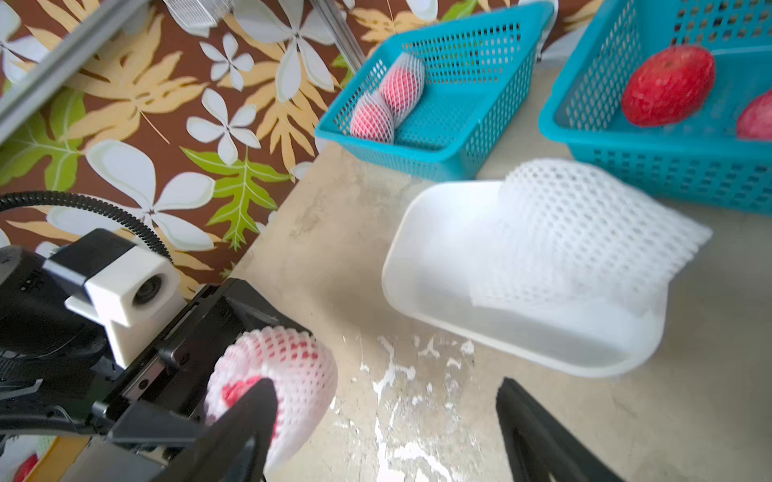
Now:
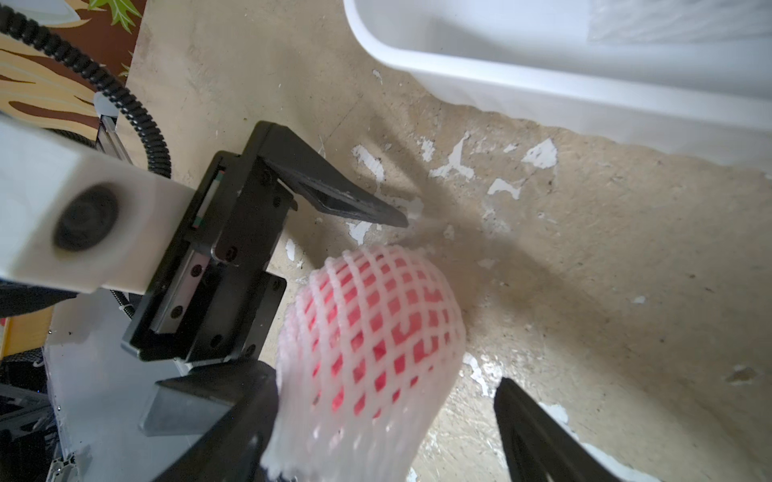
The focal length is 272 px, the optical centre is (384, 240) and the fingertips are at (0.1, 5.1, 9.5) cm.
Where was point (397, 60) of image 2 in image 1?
[402, 311]
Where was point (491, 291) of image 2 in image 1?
[452, 422]
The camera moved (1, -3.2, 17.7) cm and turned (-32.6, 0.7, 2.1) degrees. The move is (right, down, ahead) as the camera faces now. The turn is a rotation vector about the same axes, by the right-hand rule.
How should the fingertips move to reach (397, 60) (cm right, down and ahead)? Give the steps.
Match in image 1: (402, 311)
Lens distortion: small, but non-square pixels can throw off triangulation
Depth ≈ 10.7 cm
Right of the camera ≈ 0.5 cm
Down from the camera ≈ -6.6 cm
Offset = (right, down, depth) - fingertips = (0.5, -6.6, 10.7) - (0.1, 5.1, 9.5) = (0.4, -11.7, 1.2) cm
Between the fingers? no
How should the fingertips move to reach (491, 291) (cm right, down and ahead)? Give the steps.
Match in image 1: (452, 422)
Lens distortion: small
With the camera's turn undone = (452, 422) rotated by (32.6, -0.7, -2.1) degrees = (440, 243)
Shift in x = 440 - 491 = -51 px
Pixels from centre = 440 - 384 = 56 px
Depth = (focal length * move right - pixels from centre * move ahead) / shift = (272 * 1 - 56 * 17.7) / (-51) = (272 - 991.2) / (-51) = -719.2 / (-51) = 14.1 cm
Right of the camera ≈ 5.6 cm
Down from the camera ≈ 2.5 cm
Offset = (right, down, depth) - fingertips = (5.6, 2.5, 14.1) - (0.1, 5.1, 9.5) = (5.5, -2.6, 4.6) cm
Between the fingers? no
